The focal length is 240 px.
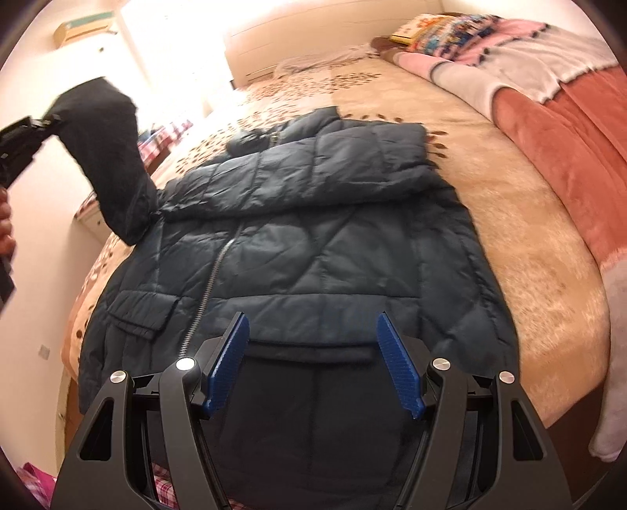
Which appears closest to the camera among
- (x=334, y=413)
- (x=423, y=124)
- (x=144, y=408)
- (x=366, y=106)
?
(x=144, y=408)

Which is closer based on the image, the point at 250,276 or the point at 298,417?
the point at 298,417

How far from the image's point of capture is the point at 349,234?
0.23 meters

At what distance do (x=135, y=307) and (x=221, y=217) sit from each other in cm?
17.3

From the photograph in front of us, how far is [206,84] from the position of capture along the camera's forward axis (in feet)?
9.53

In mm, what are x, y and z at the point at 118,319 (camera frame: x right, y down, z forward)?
(-259, 90, 233)

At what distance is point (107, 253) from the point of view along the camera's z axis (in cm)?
48.1

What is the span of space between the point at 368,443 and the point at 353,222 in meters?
0.20

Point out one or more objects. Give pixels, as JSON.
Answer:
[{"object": "bed", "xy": [529, 235]}]

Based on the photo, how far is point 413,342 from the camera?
8.6 cm

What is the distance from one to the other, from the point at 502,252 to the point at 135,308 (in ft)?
1.38

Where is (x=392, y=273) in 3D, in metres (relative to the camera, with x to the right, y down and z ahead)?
(0.065, 0.018, 0.190)

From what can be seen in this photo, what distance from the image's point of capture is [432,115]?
16.40 inches

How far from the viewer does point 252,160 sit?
14.68 inches

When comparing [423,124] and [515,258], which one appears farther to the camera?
[423,124]

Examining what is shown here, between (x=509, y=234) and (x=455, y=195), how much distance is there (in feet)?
0.26

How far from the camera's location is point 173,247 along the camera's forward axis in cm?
29.6

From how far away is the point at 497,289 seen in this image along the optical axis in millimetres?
154
